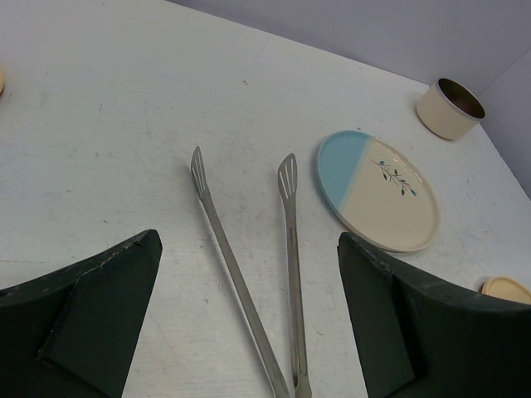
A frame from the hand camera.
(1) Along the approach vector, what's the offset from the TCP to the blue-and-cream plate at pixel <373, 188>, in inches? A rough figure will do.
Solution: That'd be 9 in.
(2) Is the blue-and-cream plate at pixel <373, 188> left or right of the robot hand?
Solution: It's right for the blue-and-cream plate at pixel <373, 188>.
